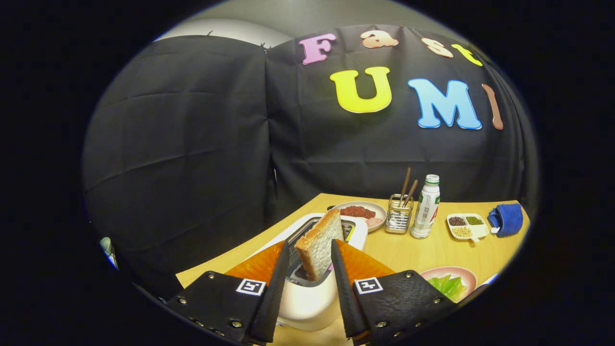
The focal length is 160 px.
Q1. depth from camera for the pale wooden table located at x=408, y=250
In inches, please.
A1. 13

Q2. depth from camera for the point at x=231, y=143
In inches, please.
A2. 30

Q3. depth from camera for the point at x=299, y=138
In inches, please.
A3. 36

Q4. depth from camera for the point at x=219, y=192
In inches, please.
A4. 28

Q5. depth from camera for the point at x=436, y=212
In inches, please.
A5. 13

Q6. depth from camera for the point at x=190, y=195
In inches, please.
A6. 23

